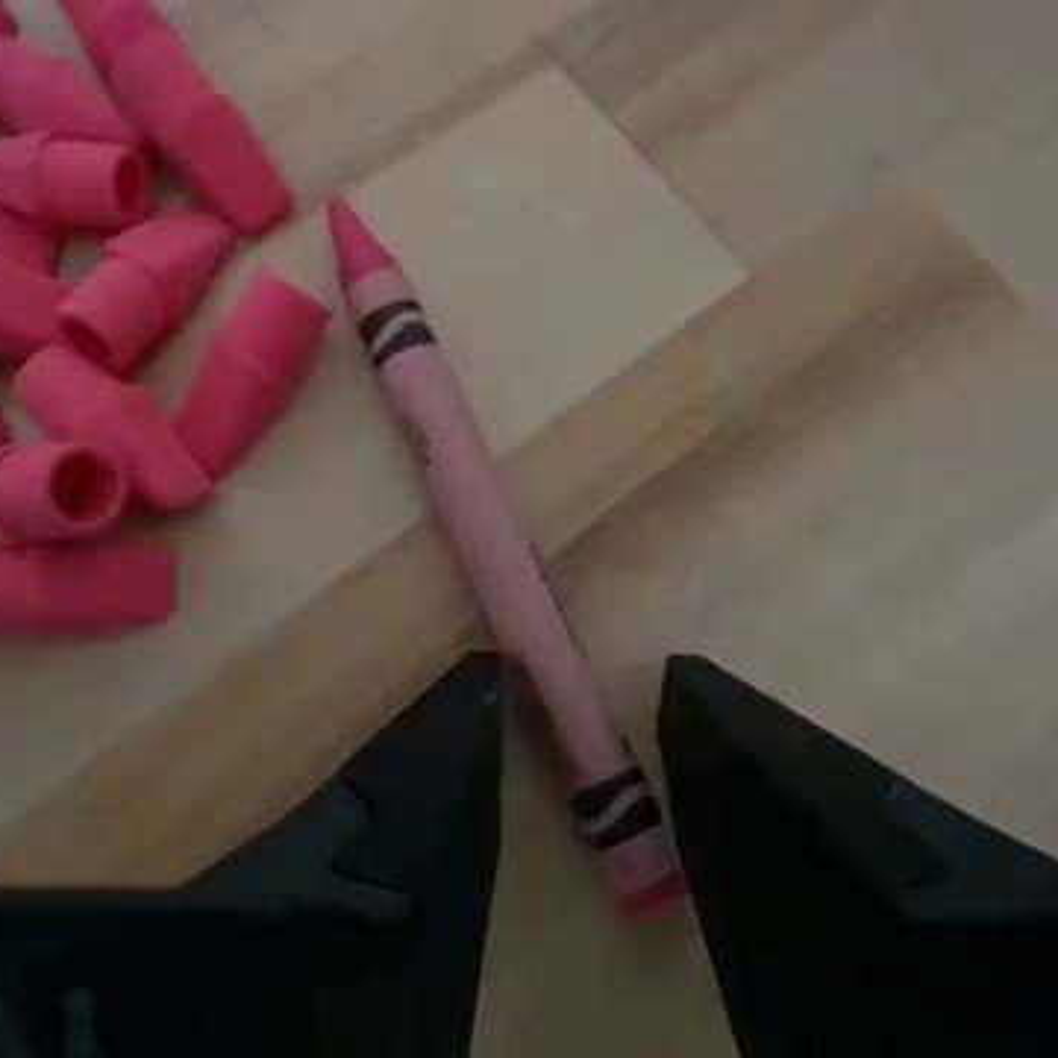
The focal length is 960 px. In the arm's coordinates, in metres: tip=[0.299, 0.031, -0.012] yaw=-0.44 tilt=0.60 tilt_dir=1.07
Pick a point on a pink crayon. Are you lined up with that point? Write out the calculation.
Pink crayon: pixel (483, 542)
Where the gripper would land, going straight down: (590, 702)
Error right in the picture ≈ -0.013 m
Error up in the picture ≈ 0.018 m
Picture right, in the arm's axes = (cos(yaw), sin(yaw)) = (cos(-0.44), sin(-0.44)) = (0.905, -0.426)
Picture up, in the arm's axes = (-sin(yaw), cos(yaw)) = (0.426, 0.905)
Move = error right × picture right + error up × picture up = -0.013 × (0.905, -0.426) + 0.018 × (0.426, 0.905) = (-0.004, 0.022) m
New position = tip + move = (0.299, 0.031) + (-0.004, 0.022) = (0.295, 0.053) m
Distance to move = √((-0.004)² + 0.022²) = 0.022 m
Lined up (within 0.02 m)? 0.022 ≥ 0.02, so no
